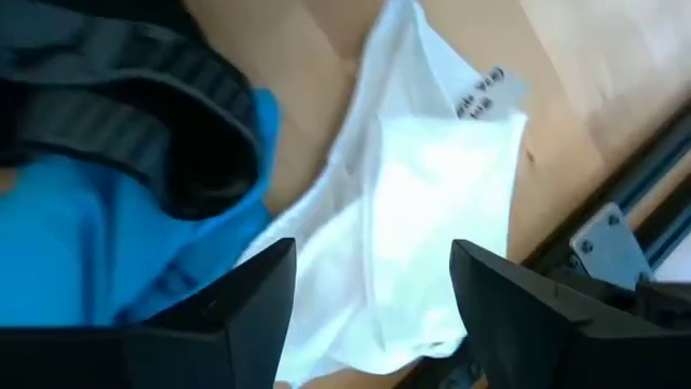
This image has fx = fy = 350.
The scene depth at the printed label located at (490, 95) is 249 mm.
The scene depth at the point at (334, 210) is 212 mm.
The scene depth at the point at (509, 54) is 252 mm.
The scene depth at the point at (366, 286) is 221 mm.
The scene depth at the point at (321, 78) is 215 mm.
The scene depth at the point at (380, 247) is 221 mm.
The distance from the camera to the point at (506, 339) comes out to 76 mm.
